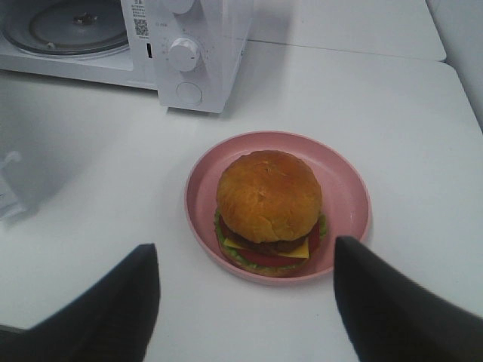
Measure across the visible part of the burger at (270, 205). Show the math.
Real size ≈ 12.2 cm
Edge pixels: (270, 150), (270, 276)
Size in pixels = 276 - 150 = 126 px
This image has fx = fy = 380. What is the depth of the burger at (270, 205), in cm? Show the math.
Depth = focal length * real size / size in pixels = 380 * 12.2 / 126 = 36.8 cm
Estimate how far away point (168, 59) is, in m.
0.47
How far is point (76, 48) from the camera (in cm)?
56.2
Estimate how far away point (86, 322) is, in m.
0.07
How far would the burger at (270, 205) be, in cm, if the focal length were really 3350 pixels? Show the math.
Depth = focal length * real size / size in pixels = 3350 * 12.2 / 126 = 324.4 cm
